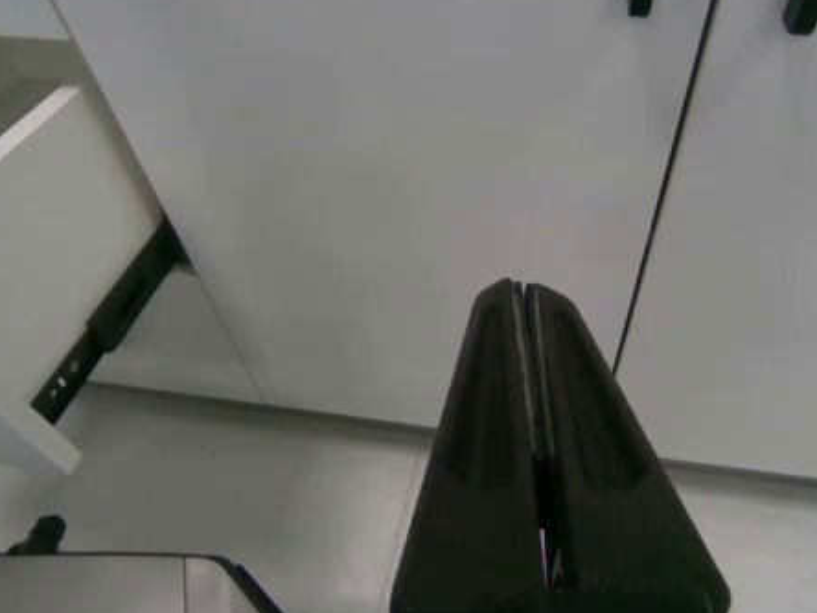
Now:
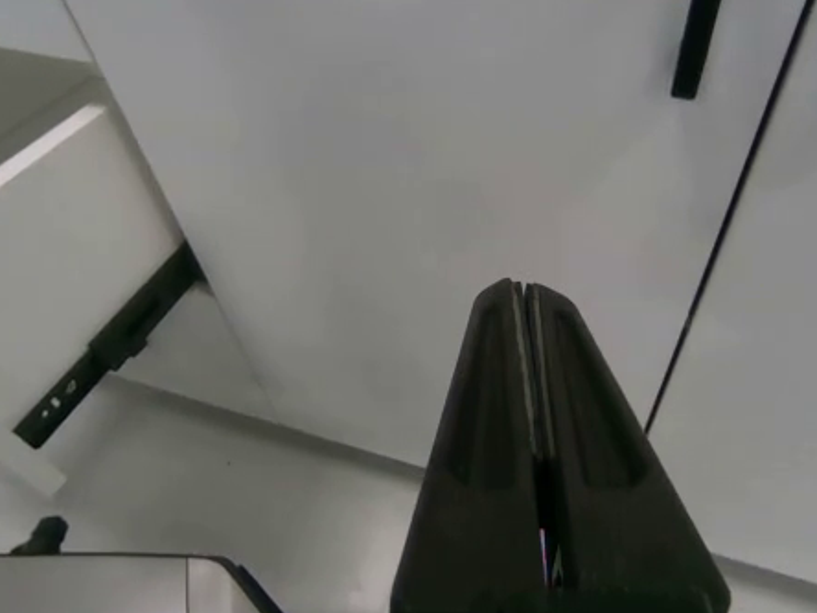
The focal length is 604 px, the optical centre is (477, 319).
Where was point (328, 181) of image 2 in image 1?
[313, 136]
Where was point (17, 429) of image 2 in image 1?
[33, 404]
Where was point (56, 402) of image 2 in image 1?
[62, 381]
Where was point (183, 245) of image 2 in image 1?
[162, 224]
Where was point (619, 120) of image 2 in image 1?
[581, 45]
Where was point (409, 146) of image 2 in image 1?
[392, 91]
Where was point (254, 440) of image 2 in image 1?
[237, 429]
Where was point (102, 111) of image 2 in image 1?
[78, 90]
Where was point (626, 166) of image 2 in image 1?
[590, 88]
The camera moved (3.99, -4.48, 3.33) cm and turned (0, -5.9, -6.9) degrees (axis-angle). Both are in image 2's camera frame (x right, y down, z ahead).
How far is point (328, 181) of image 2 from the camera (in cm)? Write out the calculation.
Match in image 1: (313, 136)
Lens distortion: small
Without the rotation = (313, 136) rotated by (0, 5.9, 6.9) degrees = (401, 125)
Shift in x = 401 - 328 = 73 px
Pixels from centre = 401 - 477 = -76 px
Depth = (focal length × move right - pixels from centre × move ahead) / shift = (604 × 3.99 - (-76) × 3.33) / 73 = (2409.96 - (-253.08)) / 73 = 2663.04 / 73 = 36.5 cm
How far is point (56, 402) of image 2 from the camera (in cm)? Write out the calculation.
Match in image 1: (62, 381)
Lens distortion: small
Without the rotation = (62, 381) rotated by (0, 5.9, 6.9) degrees = (144, 334)
Shift in x = 144 - 56 = 88 px
Pixels from centre = 144 - 477 = -333 px
Depth = (focal length × move right - pixels from centre × move ahead) / shift = (604 × 3.99 - (-333) × 3.33) / 88 = (2409.96 - (-1108.89)) / 88 = 3518.85 / 88 = 40.0 cm
